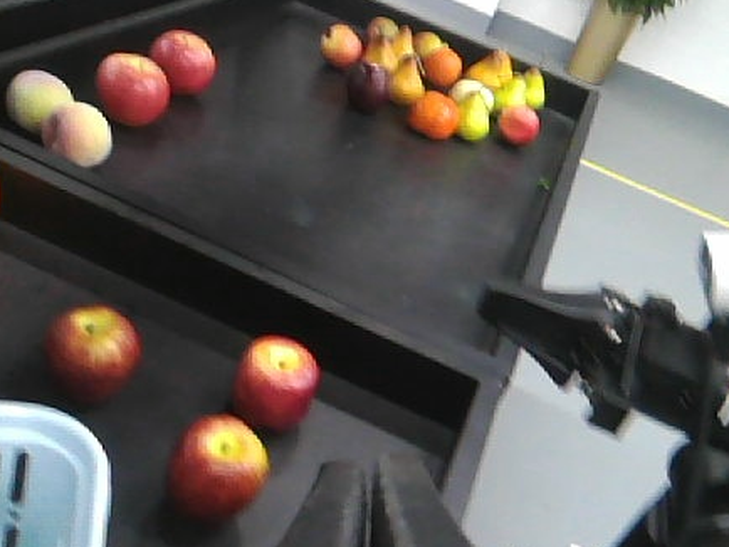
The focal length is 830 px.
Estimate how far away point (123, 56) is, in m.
1.130
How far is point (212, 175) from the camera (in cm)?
109.5
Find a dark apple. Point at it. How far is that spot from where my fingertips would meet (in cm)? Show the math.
Where the fingertips would meet: pixel (373, 517), depth ≈ 12.0 cm
Dark apple: pixel (130, 81), depth ≈ 110.2 cm
Forward = object depth - fingertip depth = 110.2 - 12.0 = 98.2 cm
Right of the fingertips ≈ -32.1 cm
Down from the fingertips ≈ -33.7 cm
Distance = √(forward² + right² + down²) = √(98.2² + (-32.1)² + (-33.7)²) = 108.7 cm
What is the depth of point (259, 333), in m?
0.836
